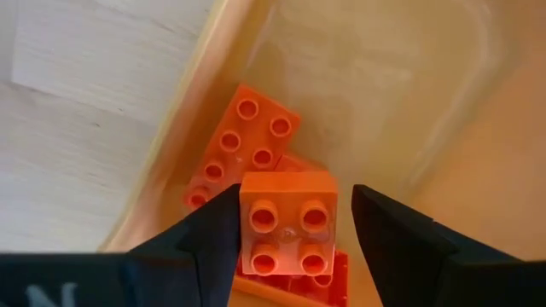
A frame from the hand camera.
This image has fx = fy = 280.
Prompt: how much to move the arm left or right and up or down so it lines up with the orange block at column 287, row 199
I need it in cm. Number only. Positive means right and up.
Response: [-0.6, 1.1]

